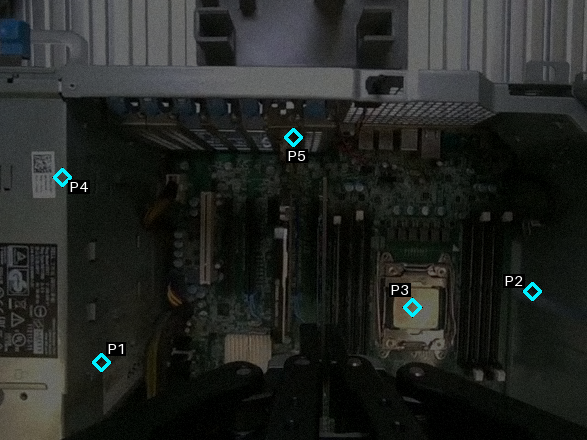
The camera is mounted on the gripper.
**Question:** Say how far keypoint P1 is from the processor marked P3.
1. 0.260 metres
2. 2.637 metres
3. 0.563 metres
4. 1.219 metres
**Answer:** 1

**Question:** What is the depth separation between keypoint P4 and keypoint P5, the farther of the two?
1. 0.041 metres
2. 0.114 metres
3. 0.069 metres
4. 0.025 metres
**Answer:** 3

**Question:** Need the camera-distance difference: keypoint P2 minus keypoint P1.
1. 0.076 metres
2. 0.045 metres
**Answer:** 1

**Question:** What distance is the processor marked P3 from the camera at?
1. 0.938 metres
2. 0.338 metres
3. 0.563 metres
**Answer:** 2

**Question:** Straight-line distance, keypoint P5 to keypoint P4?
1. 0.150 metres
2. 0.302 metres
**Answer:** 1

